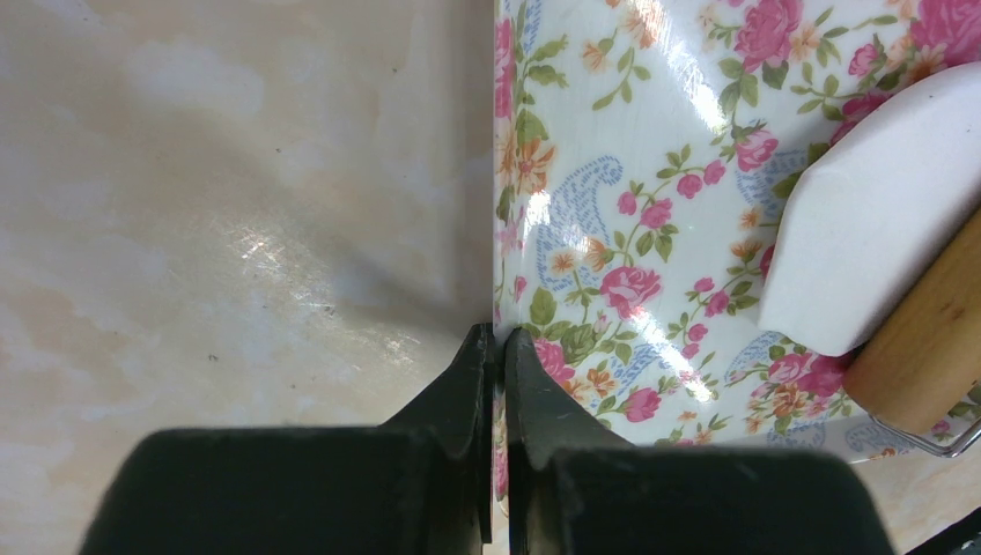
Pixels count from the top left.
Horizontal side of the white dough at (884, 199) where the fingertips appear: left
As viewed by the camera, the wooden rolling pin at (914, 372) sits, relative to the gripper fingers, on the right.
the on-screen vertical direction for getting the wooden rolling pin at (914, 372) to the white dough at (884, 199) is up
